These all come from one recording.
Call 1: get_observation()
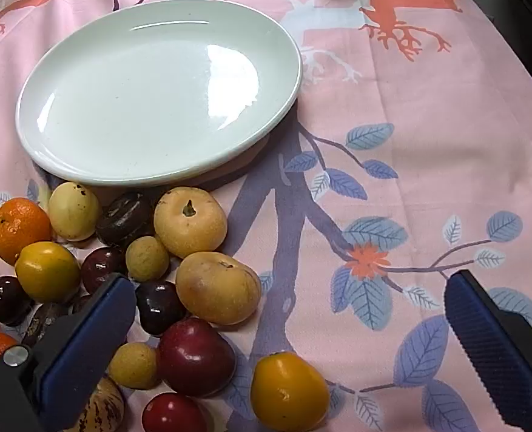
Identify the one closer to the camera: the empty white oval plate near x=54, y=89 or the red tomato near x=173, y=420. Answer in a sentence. In the depth comparison of the empty white oval plate near x=54, y=89 and the red tomato near x=173, y=420, the closer one is the red tomato.
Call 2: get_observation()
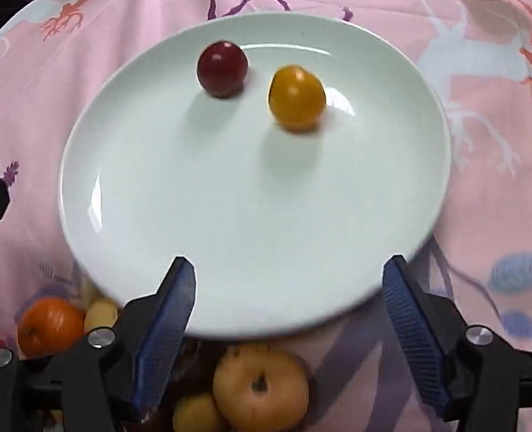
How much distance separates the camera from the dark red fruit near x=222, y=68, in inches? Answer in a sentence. The camera is separated from the dark red fruit near x=222, y=68 by 10.0 inches.
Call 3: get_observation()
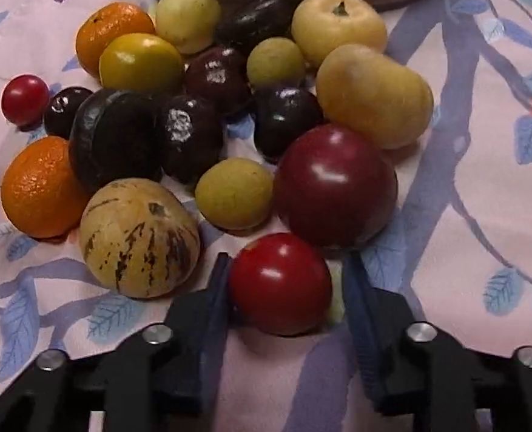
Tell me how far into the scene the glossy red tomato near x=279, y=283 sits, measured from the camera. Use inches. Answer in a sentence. Looking through the camera, the glossy red tomato near x=279, y=283 is about 4.0 inches away.
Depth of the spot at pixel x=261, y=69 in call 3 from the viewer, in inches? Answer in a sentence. The camera depth at the spot at pixel x=261, y=69 in call 3 is 6.0 inches.
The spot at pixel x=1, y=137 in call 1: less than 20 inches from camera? Yes.
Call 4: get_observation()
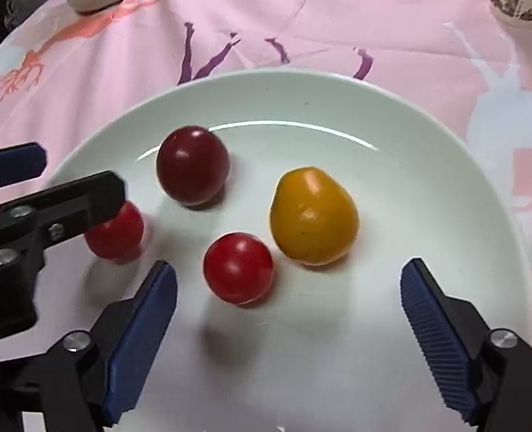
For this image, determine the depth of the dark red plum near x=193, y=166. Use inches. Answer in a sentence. The dark red plum near x=193, y=166 is at a depth of 7.1 inches.
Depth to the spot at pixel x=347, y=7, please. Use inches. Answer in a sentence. From where the picture was taken, the spot at pixel x=347, y=7 is about 11.7 inches away.
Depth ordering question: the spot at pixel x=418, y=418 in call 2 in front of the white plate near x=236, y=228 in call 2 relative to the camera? Yes.
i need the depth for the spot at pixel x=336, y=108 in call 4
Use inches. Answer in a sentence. The distance between the lens and the spot at pixel x=336, y=108 in call 4 is 7.8 inches.
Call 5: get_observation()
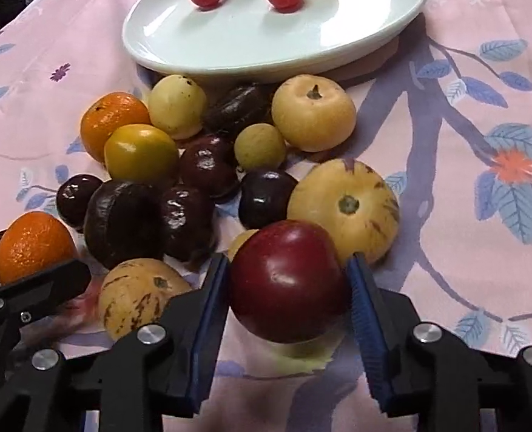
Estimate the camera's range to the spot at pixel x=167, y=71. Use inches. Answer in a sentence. The spot at pixel x=167, y=71 sits 8.5 inches from the camera.
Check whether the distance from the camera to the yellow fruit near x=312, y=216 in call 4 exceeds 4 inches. Yes.
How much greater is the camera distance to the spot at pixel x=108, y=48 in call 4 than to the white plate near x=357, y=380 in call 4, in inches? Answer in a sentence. How much farther the spot at pixel x=108, y=48 in call 4 is than the white plate near x=357, y=380 in call 4 from the camera: 7.1 inches.
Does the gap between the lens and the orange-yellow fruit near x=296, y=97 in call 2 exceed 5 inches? Yes.
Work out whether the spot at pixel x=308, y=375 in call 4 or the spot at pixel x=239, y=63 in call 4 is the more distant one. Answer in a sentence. Of the spot at pixel x=308, y=375 in call 4 and the spot at pixel x=239, y=63 in call 4, the one sitting further away is the spot at pixel x=239, y=63 in call 4.
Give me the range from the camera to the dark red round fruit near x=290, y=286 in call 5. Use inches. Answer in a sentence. The depth of the dark red round fruit near x=290, y=286 in call 5 is 4.2 inches.
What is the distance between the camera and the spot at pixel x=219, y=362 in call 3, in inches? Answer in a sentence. Measured from the camera, the spot at pixel x=219, y=362 in call 3 is 3.6 inches away.
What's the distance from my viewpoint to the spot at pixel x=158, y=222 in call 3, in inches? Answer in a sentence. The estimated depth of the spot at pixel x=158, y=222 in call 3 from the camera is 4.5 inches.
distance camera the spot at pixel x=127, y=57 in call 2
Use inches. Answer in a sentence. The spot at pixel x=127, y=57 in call 2 lies at roughly 13.0 inches from the camera.
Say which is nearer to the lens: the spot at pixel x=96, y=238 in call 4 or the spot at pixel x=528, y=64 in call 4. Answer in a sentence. Between the spot at pixel x=96, y=238 in call 4 and the spot at pixel x=528, y=64 in call 4, the one closer to the camera is the spot at pixel x=96, y=238 in call 4.
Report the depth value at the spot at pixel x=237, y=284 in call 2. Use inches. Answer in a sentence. The distance between the camera and the spot at pixel x=237, y=284 in call 2 comes out to 8.1 inches.
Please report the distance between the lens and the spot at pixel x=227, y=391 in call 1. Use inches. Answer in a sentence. The spot at pixel x=227, y=391 in call 1 lies at roughly 7.4 inches from the camera.
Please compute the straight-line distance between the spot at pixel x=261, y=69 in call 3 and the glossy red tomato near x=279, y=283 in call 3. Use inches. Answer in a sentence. The Euclidean distance from the spot at pixel x=261, y=69 in call 3 to the glossy red tomato near x=279, y=283 in call 3 measures 3.8 inches.
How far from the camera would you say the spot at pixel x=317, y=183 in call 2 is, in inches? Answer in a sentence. The distance between the lens and the spot at pixel x=317, y=183 in call 2 is 9.1 inches.
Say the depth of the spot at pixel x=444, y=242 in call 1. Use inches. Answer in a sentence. The spot at pixel x=444, y=242 in call 1 is at a depth of 9.1 inches.
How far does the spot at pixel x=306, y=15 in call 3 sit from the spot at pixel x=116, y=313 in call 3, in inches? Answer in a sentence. The 3D distance between the spot at pixel x=116, y=313 in call 3 and the spot at pixel x=306, y=15 in call 3 comes to 5.8 inches.
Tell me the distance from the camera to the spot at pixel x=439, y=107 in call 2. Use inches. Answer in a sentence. Along the camera's viewing axis, the spot at pixel x=439, y=107 in call 2 is 8.3 inches out.
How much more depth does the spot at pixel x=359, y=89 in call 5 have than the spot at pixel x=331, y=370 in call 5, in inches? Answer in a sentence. Along the optical axis, the spot at pixel x=359, y=89 in call 5 is offset behind the spot at pixel x=331, y=370 in call 5 by 3.3 inches.
